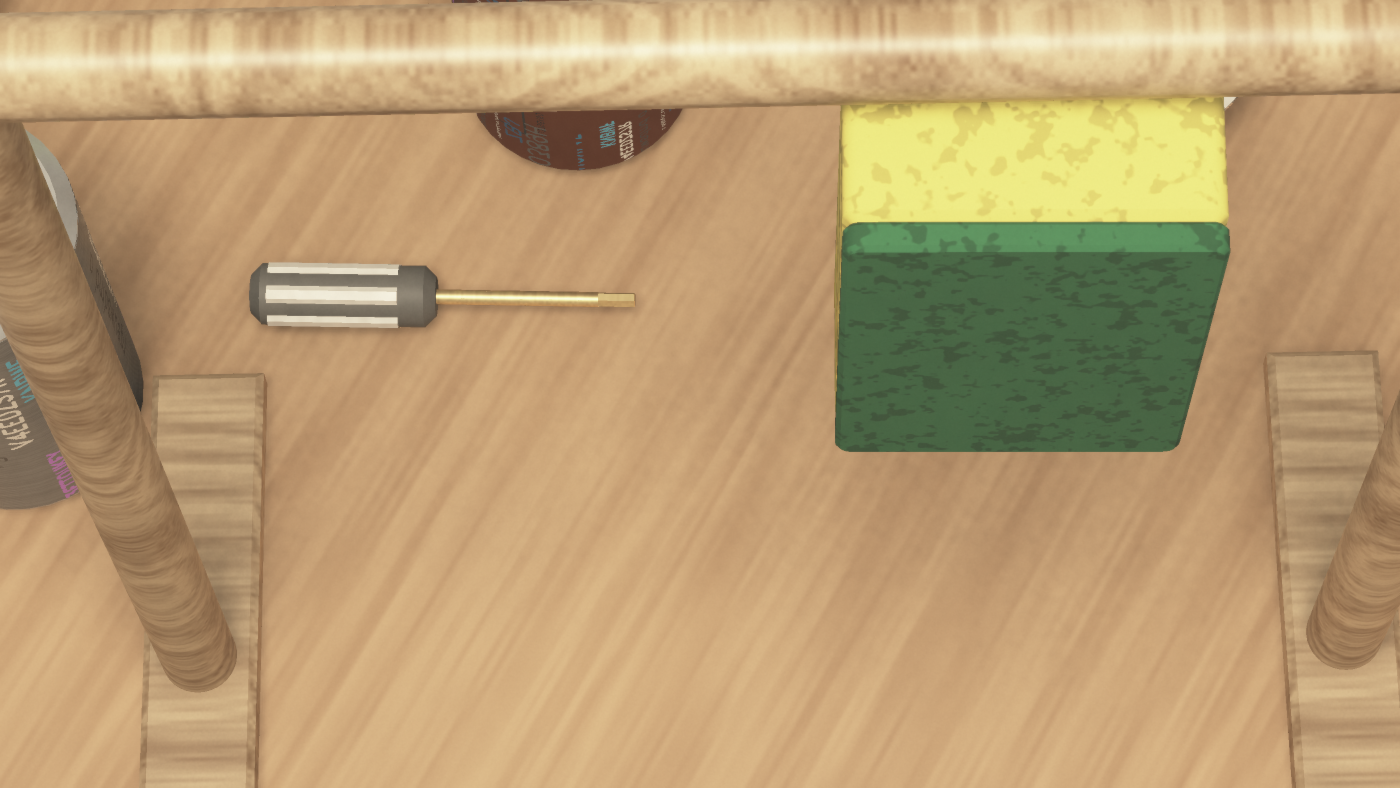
- Can you tell how far the point at 133,5 is from the camera? Give it in centimetres. Return JSON.
- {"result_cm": 117.0}
- Camera distance of the sponge @ 1026,273? Give it in centimetres. Return JSON.
- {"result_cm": 75.9}
- How far away does the screwdriver @ 382,295 sit from the point where this was shot? Give it in centimetres. Return JSON.
- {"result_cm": 111.8}
- how far away is the point at 759,100 from the camera in this shot
Give it in centimetres. Return JSON.
- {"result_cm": 74.6}
- I'd like to know which is nearer the camera: the point at 932,207 or the point at 366,267. Return JSON.
- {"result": "point at 932,207"}
